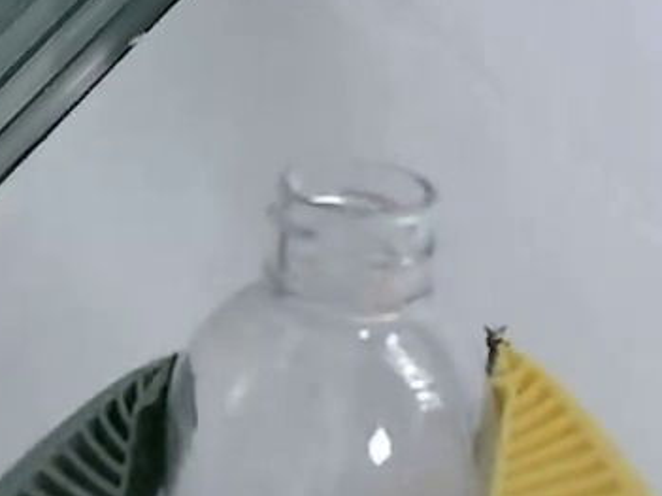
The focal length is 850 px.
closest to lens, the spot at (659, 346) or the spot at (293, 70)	the spot at (659, 346)
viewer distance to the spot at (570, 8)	12.3 inches
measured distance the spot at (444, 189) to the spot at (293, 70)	3.1 inches
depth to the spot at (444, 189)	12.2 inches
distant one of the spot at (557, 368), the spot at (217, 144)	the spot at (217, 144)
